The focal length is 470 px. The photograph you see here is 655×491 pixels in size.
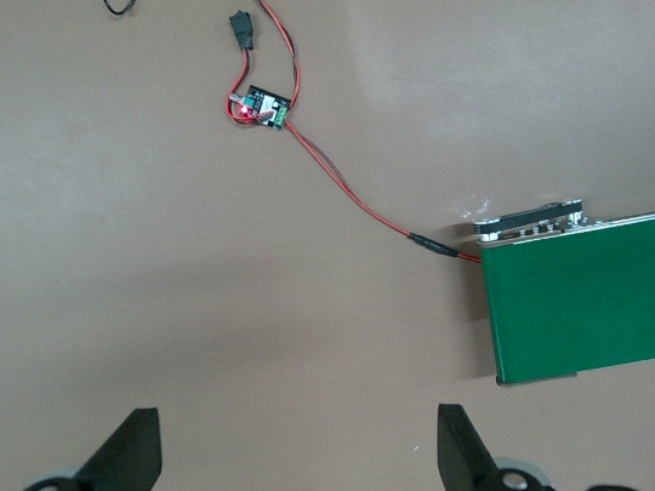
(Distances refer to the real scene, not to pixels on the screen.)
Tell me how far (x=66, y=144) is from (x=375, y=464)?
53.5 cm

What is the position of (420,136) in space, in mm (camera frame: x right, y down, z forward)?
(104, -122, 524)

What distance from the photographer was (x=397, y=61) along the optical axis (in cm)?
51.2

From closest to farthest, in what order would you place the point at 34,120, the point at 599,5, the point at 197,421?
the point at 599,5 < the point at 34,120 < the point at 197,421

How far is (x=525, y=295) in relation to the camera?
481 millimetres

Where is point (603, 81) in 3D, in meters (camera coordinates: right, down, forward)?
(0.304, -0.180, 0.508)

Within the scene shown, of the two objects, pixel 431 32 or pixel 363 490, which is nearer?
pixel 431 32

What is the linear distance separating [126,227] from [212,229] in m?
0.102

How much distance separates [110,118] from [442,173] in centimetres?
38.1

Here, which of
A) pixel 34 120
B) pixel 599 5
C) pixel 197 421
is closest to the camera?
pixel 599 5

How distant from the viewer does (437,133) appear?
0.523 metres

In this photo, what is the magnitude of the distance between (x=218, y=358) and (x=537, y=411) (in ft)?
1.298

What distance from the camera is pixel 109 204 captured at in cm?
54.8

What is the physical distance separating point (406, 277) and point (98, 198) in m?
0.371

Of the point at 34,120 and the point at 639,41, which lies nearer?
the point at 639,41

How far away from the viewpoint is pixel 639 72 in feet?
1.657

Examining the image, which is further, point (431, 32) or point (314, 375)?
point (314, 375)

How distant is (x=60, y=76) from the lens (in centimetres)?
52.6

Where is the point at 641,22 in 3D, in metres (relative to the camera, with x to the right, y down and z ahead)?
(0.338, -0.241, 0.497)

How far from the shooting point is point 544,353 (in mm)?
488

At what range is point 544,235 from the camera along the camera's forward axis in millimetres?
472

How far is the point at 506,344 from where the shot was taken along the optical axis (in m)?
0.491

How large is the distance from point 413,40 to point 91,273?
45.9cm
